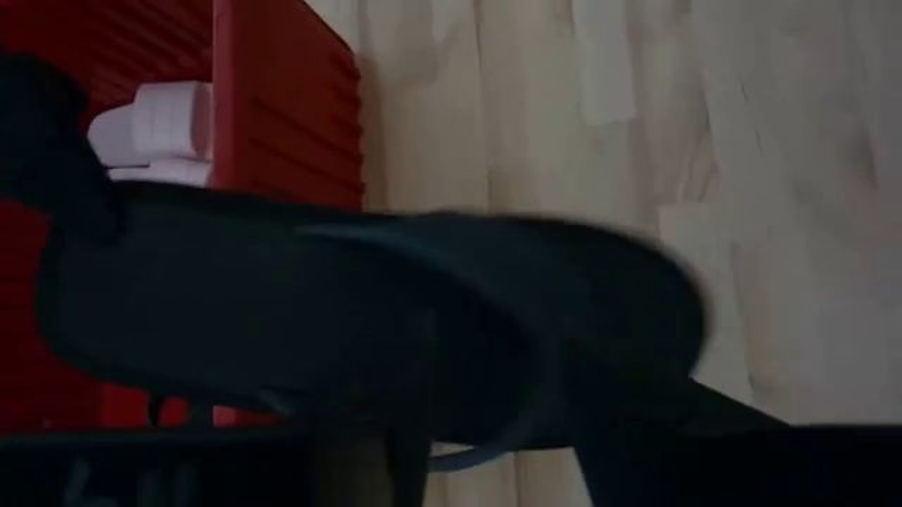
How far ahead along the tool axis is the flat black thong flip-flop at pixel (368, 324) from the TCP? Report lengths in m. 0.064
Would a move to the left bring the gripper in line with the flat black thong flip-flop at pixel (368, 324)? Yes
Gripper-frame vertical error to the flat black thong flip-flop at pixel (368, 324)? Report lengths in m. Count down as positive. 0.031
